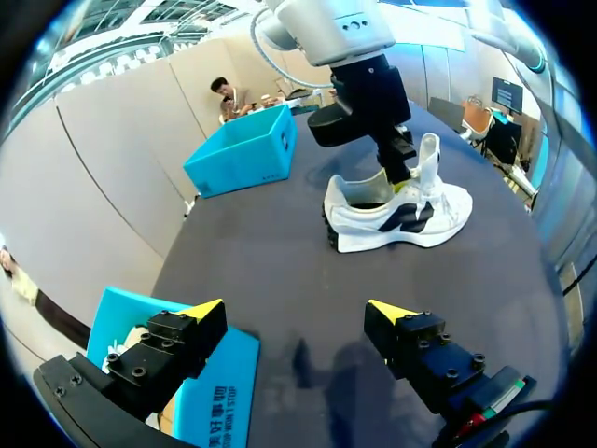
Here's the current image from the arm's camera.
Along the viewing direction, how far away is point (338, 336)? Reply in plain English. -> The estimated depth of point (338, 336) from the camera is 0.242 m.
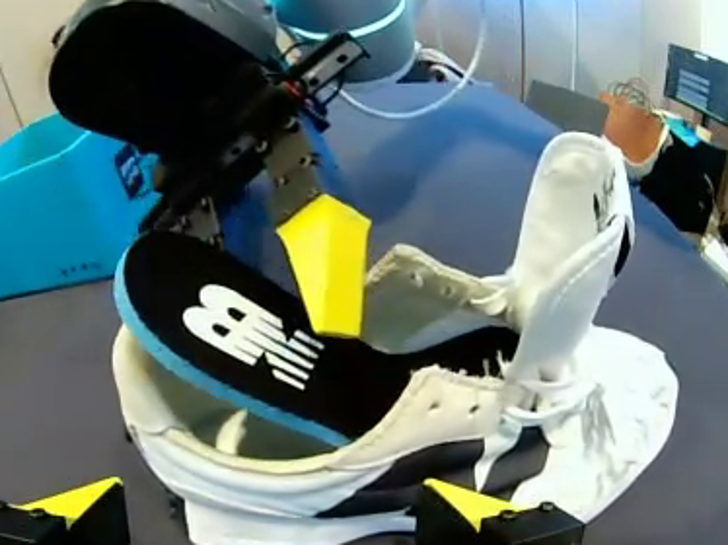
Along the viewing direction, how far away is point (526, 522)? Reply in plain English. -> The estimated depth of point (526, 522) from the camera is 0.068 m.
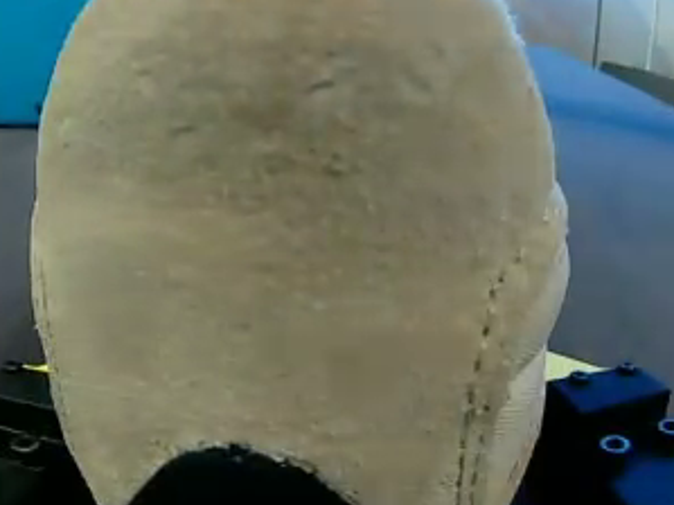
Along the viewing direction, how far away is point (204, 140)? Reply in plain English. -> The estimated depth of point (204, 140) from the camera is 0.048 m.
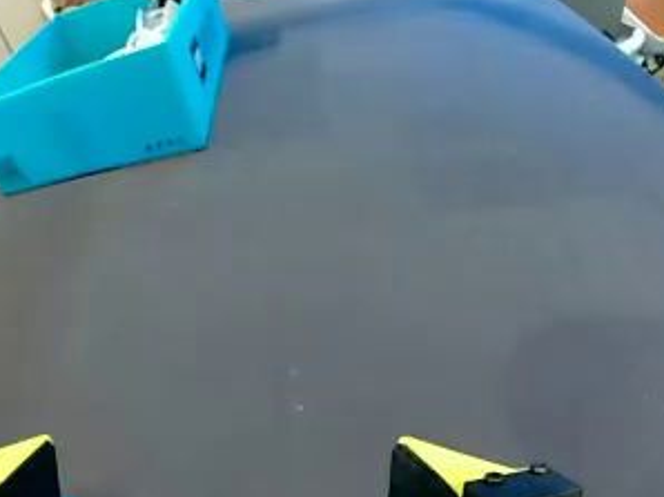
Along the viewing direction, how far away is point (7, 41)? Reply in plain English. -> The estimated depth of point (7, 41) from the camera is 1.912 m.
